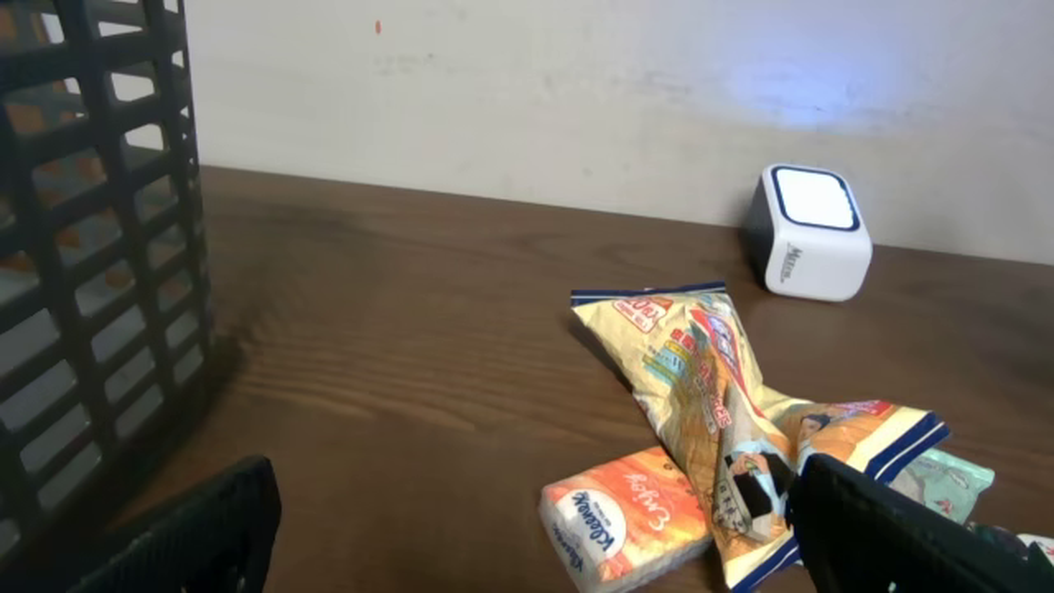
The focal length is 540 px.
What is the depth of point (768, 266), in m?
0.478
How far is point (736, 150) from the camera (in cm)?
56.3
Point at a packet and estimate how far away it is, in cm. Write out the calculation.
Location: (620, 511)
Edges: (557, 549), (693, 496)
Apparent size = sqrt((693 - 557)**2 + (549 - 496)**2) = 146 px
True size ~ 7.0 cm
Depth = focal length * true size / apparent size = 540 * 7.0 / 146 = 25.9 cm
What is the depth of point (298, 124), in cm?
58.4
